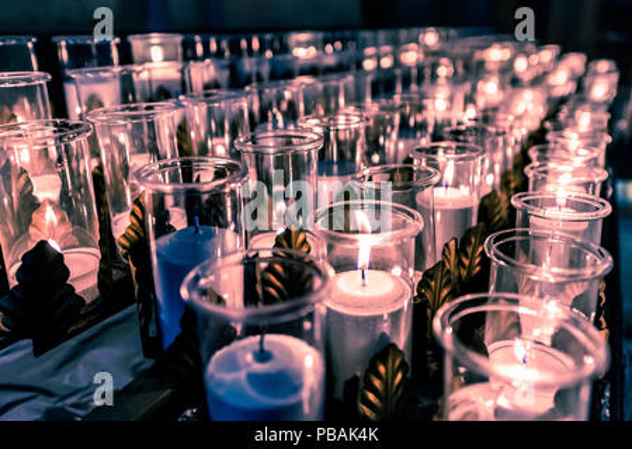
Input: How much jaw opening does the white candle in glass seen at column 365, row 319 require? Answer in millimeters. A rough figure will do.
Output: Approximately 49 mm.
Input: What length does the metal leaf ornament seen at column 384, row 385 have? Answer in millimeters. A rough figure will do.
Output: Approximately 41 mm.
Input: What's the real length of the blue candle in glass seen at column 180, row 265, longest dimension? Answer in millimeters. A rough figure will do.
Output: Approximately 75 mm.
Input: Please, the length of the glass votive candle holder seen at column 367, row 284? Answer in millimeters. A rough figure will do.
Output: Approximately 114 mm.
